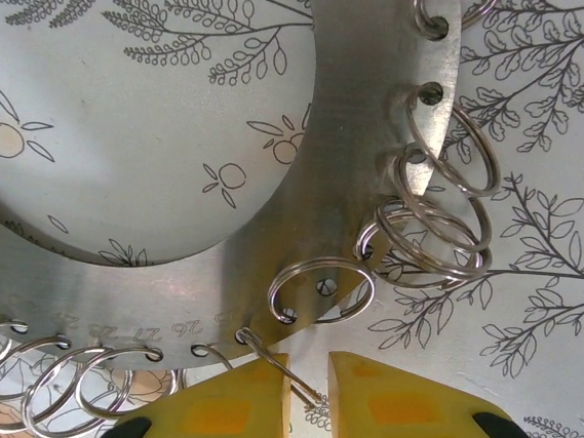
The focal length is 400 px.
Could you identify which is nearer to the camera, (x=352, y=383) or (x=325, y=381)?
(x=352, y=383)

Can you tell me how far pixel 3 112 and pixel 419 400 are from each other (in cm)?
10.4

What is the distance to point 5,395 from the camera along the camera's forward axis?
11.0 centimetres

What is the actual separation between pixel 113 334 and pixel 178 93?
2.33 inches

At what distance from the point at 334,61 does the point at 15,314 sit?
0.095m

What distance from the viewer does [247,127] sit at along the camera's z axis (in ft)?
0.278

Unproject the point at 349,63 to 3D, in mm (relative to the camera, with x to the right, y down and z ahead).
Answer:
(11, -30, 76)

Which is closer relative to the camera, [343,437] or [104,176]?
[343,437]

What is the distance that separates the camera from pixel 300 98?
0.269ft

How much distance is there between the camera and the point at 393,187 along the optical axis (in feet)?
0.263

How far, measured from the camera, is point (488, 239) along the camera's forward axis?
83 mm

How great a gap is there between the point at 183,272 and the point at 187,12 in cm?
5.5

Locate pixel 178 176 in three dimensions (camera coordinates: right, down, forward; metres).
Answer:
(-0.025, -0.009, 0.089)

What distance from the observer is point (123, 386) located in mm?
105

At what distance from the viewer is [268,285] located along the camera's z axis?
0.089 m

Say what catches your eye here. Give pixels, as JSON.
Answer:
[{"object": "flat grey perforated metal keyring", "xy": [343, 159]}, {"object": "small silver split ring", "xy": [273, 360]}]

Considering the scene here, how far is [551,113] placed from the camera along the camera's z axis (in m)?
0.078
